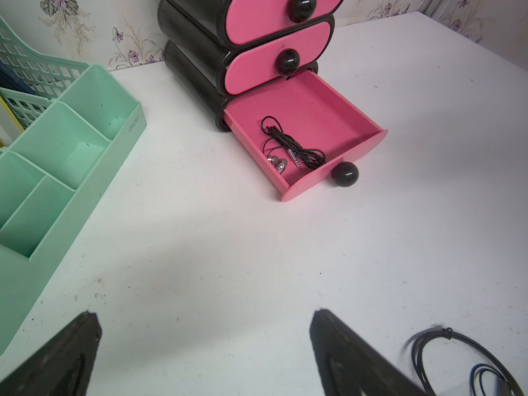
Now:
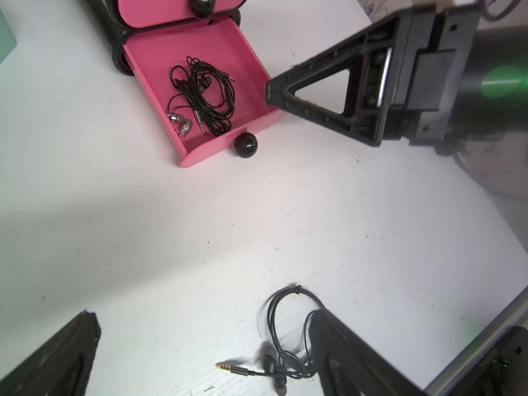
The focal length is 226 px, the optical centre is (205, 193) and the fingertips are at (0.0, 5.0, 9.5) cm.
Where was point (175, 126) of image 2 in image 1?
[273, 165]
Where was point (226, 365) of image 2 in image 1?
out of view
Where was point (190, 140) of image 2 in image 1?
[287, 176]
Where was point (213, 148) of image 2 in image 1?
[311, 180]
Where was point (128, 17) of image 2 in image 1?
[230, 88]
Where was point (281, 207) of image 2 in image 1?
[398, 235]
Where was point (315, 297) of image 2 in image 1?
[479, 346]
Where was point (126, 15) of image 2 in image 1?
[229, 86]
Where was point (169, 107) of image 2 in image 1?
[264, 150]
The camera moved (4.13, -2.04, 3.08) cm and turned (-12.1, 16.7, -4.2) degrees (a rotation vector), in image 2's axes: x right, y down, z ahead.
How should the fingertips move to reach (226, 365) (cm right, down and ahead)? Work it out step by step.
Same point in image 1: out of view, so can't triangulate
Depth by eye ≈ 22.2 cm
Right of the camera ≈ 2.1 cm
Down from the camera ≈ 15.9 cm
Offset = (right, down, depth) − fingertips = (2.1, 15.9, 22.2) − (0.0, 5.0, 9.5) = (2.1, 10.9, 12.7) cm
Between the fingers? no
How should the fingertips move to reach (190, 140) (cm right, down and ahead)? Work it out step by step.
Same point in image 1: (287, 176)
Lens distortion: small
Without the rotation = (287, 176) rotated by (12.1, -16.7, 4.2) degrees = (222, 132)
Disparity in x = 222 − 190 = 32 px
Pixels from centre = 222 − 205 = 17 px
Depth = (focal length × move right − pixels from centre × move ahead) / disparity = (226 × 4.13 − 17 × 3.08) / 32 = (933.38 − 52.36) / 32 = 881.02 / 32 = 27.5 cm
Right of the camera ≈ -1.9 cm
Down from the camera ≈ -6.0 cm
Offset = (right, down, depth) − fingertips = (-1.9, -6.0, 27.5) − (0.0, 5.0, 9.5) = (-1.9, -11.0, 18.0) cm
Between the fingers? no
